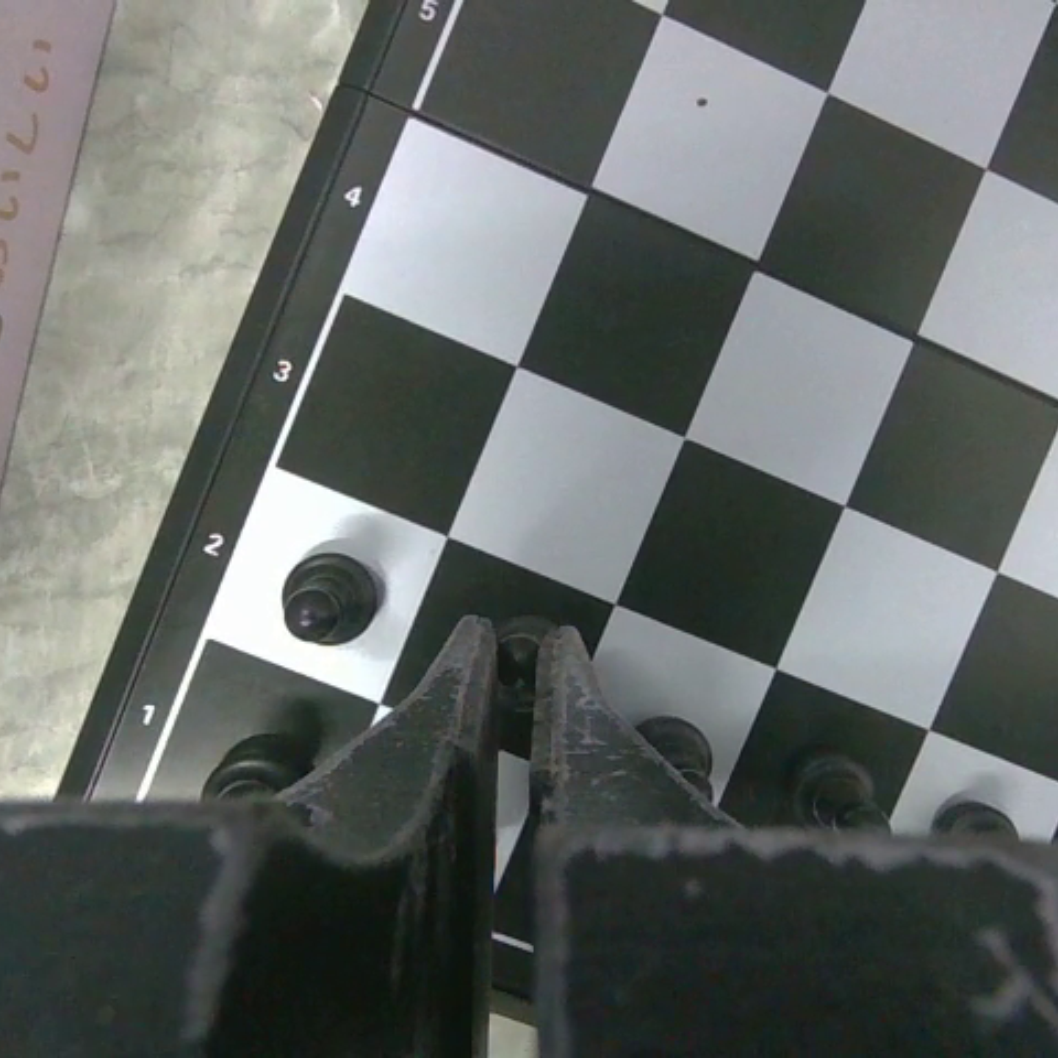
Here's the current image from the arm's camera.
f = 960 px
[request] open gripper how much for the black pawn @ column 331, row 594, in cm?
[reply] roughly 1.6 cm
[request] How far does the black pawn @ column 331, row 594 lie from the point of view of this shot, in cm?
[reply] About 15.9 cm from the camera.
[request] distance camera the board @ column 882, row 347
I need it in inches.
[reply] Somewhere near 6.6 in.
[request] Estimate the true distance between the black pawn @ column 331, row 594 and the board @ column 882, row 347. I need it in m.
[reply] About 0.105 m, straight-line.
